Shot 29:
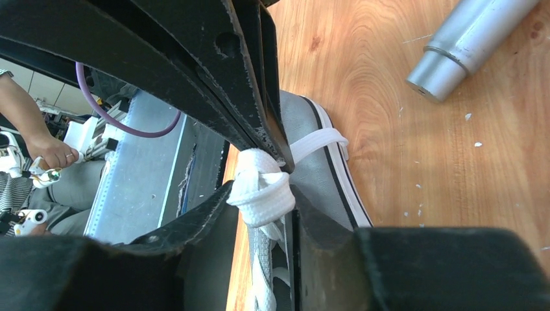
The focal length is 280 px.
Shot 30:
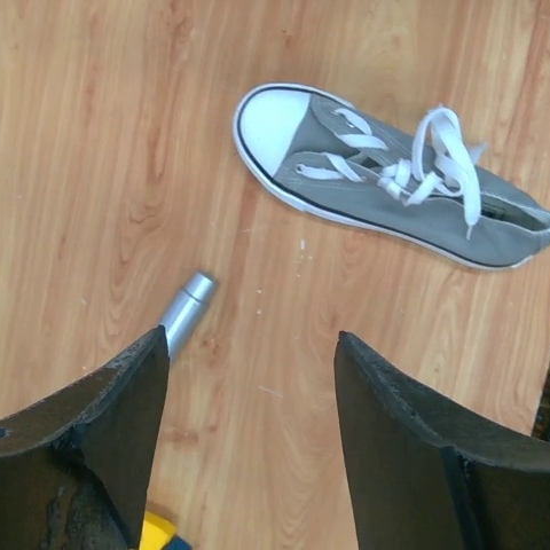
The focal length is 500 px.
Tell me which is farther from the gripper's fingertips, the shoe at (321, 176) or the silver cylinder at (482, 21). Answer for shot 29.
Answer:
the silver cylinder
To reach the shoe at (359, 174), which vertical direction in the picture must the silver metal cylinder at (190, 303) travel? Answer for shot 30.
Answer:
up
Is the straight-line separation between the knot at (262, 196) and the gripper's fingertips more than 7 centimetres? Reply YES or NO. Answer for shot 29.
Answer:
NO
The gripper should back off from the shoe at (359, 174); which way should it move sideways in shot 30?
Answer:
left
